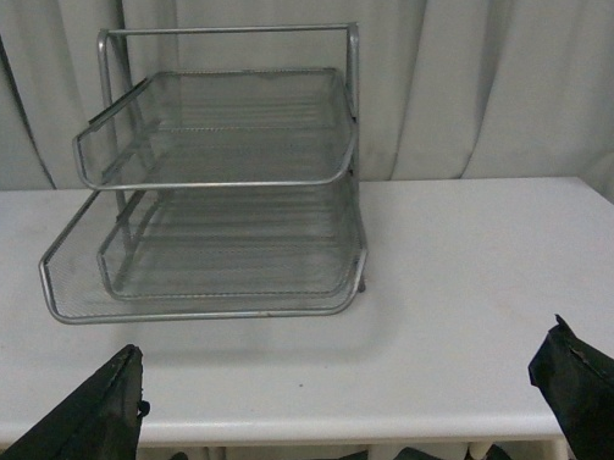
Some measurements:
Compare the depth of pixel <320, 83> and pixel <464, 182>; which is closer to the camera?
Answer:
Pretty sure it's pixel <320, 83>.
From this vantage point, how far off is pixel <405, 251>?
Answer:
I'd estimate 0.605 m.
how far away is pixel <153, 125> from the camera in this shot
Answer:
That's 0.655 m.
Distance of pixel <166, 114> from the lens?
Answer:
Approximately 0.669 m.
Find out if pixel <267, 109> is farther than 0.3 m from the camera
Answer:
yep
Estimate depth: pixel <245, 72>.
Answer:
Roughly 0.661 m.
